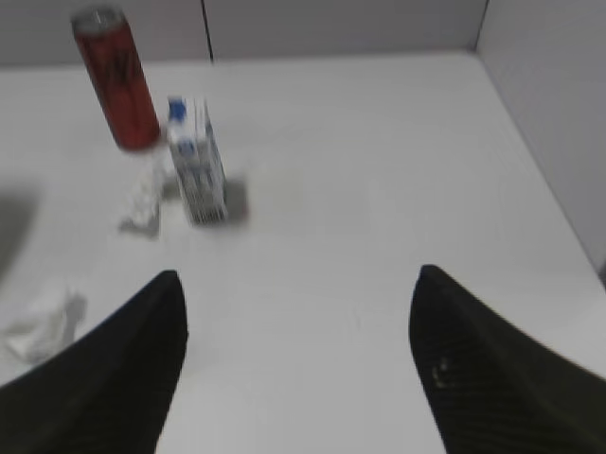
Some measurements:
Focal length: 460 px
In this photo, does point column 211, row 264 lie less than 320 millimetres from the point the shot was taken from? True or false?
False.
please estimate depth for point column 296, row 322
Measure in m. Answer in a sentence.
Seen from the camera, point column 296, row 322 lies at a depth of 0.399 metres.
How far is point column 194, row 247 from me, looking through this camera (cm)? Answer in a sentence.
The estimated depth of point column 194, row 247 from the camera is 45.7 centimetres.
